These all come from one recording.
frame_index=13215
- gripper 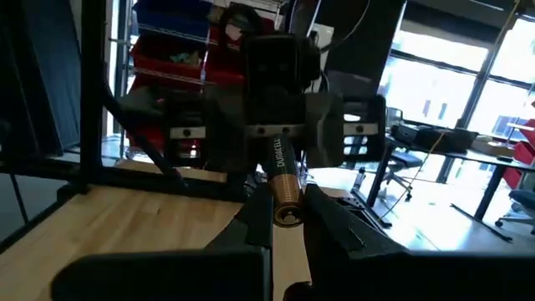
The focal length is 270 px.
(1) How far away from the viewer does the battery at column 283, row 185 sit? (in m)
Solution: 0.10 meters.
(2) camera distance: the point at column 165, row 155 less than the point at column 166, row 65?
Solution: Yes.
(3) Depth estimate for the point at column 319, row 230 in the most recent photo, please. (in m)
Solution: 0.08 meters.
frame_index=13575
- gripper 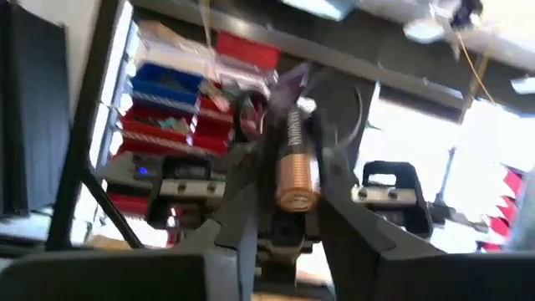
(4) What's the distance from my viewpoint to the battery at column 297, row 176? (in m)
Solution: 0.10 meters.
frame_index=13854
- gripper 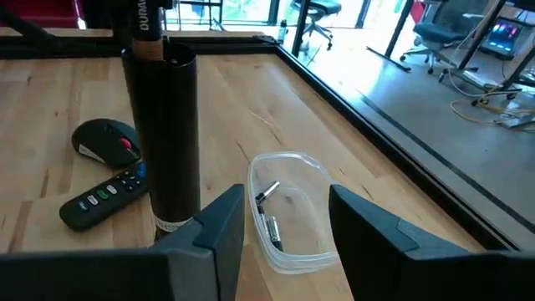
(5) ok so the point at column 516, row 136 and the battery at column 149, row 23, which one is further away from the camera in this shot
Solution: The point at column 516, row 136.
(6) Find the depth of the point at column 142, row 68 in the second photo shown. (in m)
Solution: 2.20 meters.
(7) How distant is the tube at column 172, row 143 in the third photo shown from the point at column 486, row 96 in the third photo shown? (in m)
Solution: 3.44 meters.
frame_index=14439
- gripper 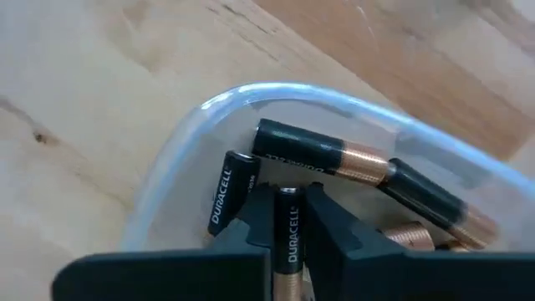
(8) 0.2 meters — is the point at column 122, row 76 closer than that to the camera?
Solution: Yes.
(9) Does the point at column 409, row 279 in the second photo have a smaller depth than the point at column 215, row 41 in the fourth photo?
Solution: Yes.
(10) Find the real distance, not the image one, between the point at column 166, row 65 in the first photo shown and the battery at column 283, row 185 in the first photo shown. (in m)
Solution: 2.25 meters.
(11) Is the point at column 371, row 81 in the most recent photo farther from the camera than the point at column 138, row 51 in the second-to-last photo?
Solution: No.
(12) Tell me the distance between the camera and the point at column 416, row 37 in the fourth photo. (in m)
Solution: 0.10 meters.
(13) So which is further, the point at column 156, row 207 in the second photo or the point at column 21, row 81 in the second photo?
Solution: The point at column 21, row 81 in the second photo.
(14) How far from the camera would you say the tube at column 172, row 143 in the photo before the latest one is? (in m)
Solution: 0.15 meters.
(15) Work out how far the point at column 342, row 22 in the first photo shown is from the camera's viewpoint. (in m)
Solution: 3.09 meters.
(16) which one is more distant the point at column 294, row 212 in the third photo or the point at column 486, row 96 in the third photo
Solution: The point at column 486, row 96 in the third photo.
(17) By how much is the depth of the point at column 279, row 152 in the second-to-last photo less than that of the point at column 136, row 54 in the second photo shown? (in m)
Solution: 1.99 meters.
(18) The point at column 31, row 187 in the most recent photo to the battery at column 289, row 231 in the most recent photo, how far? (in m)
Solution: 0.10 meters.
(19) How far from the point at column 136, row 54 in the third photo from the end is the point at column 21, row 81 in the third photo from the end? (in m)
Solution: 0.89 meters.
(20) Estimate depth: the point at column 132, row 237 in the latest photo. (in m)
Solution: 0.11 meters.
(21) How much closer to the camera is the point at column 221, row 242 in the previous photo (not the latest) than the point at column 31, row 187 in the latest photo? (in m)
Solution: 0.04 meters.
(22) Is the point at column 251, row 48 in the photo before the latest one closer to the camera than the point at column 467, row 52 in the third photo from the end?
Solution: Yes.
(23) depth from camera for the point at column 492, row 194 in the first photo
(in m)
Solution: 3.07 meters.
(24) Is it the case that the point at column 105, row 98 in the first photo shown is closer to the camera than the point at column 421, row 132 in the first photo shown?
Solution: Yes.
